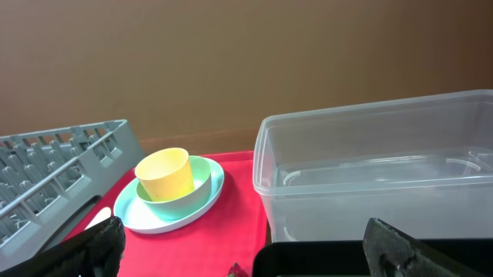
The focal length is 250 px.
Prompt: Pulling the yellow cup to centre it in the picture: is the leading edge its right or left side?
[A] right
[B] left
Response: A

Prompt: For someone being photographed and looking back at this camera, is the yellow cup on their left or right?
[A] right
[B] left
Response: A

Prompt: If every pixel's x were replaced by width minus x, which side would the pale blue plate at (141, 220) land on, right or left?
[A] right
[B] left
Response: A

